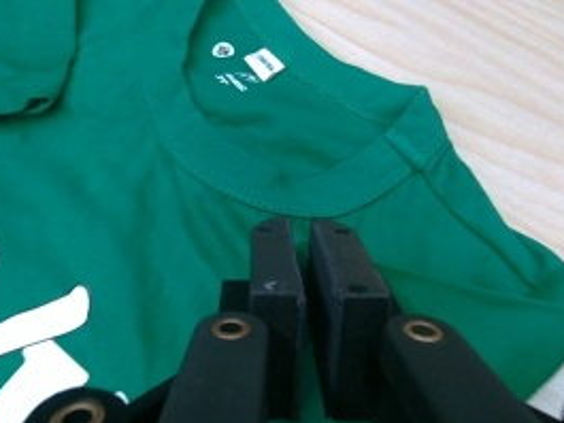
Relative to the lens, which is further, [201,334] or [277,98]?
[277,98]

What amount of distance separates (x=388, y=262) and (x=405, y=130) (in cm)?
5.4

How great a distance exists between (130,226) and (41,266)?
0.112 feet

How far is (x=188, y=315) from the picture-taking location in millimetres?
145

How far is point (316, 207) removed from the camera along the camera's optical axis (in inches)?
6.59

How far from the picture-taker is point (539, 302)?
5.50 inches

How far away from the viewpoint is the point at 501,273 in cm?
15.4

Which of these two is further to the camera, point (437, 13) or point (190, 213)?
point (437, 13)

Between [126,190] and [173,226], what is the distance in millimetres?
25

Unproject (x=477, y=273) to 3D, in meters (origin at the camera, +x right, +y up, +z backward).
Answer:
(0.064, -0.020, -0.155)

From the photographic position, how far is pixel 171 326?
0.142 metres

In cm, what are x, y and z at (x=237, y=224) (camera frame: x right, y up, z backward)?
(-1.6, -0.5, -16.5)

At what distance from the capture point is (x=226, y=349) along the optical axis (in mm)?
65

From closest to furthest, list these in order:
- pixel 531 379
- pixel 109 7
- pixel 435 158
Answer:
pixel 531 379 → pixel 435 158 → pixel 109 7

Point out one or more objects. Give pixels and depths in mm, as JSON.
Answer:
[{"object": "collar", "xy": [282, 175], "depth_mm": 174}]

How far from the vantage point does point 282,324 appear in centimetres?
7.7

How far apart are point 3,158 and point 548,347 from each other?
199 millimetres

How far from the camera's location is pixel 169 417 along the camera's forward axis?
5.1 cm
